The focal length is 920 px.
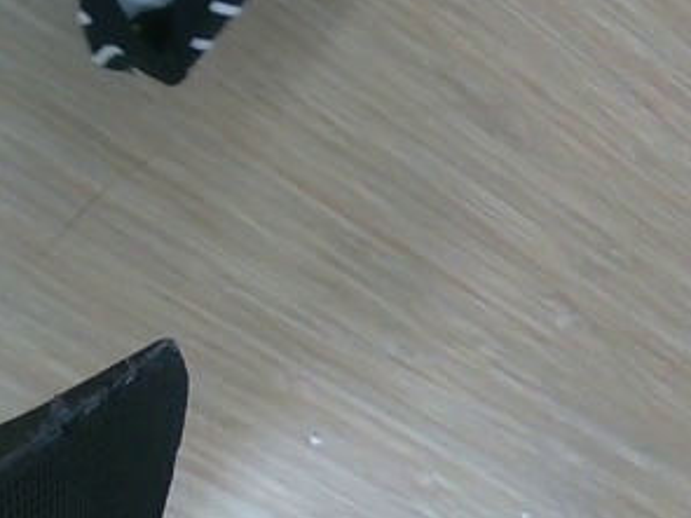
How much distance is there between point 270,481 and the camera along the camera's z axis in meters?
0.31

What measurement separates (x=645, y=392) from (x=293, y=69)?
172 mm

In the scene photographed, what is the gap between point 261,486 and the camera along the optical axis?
12.19 inches

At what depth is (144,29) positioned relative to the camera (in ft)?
0.71

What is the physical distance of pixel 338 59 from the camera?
31.5cm

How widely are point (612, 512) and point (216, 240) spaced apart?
17.3cm

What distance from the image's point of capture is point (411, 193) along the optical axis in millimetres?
319

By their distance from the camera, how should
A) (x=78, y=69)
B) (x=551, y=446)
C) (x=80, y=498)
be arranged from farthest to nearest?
(x=551, y=446)
(x=78, y=69)
(x=80, y=498)

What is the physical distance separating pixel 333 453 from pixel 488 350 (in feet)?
0.21

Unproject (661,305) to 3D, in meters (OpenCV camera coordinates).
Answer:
(0.119, 0.018, 0.334)

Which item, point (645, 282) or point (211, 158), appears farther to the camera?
point (645, 282)

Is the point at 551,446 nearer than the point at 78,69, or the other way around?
the point at 78,69

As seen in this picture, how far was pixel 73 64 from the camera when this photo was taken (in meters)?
0.30

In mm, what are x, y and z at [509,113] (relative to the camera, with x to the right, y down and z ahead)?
(59, -52, 325)

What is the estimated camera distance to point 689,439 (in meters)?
0.34

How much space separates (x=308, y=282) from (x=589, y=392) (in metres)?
0.11

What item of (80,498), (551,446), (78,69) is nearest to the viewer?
(80,498)

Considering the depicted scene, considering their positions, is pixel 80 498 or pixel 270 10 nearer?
pixel 80 498

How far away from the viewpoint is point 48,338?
300 mm

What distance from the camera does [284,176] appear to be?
1.024 ft

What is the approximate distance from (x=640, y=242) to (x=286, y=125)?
13.6 centimetres

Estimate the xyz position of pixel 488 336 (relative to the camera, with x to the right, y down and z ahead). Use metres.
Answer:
(0.051, 0.027, 0.323)

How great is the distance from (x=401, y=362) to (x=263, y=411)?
49mm
